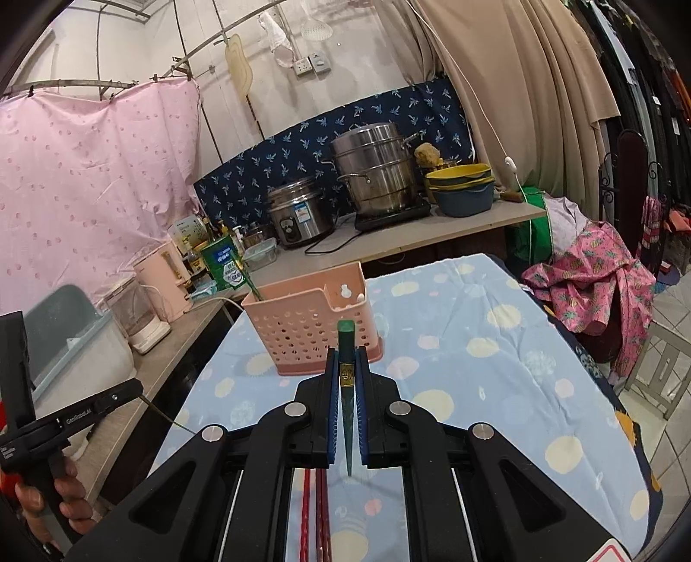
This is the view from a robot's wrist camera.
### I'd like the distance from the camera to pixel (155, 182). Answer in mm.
962 millimetres

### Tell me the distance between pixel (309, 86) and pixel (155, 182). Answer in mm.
906 millimetres

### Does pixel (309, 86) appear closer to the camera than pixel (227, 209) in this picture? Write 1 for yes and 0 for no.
1

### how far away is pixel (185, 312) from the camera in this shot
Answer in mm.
801 millimetres

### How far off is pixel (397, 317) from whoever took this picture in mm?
486 millimetres

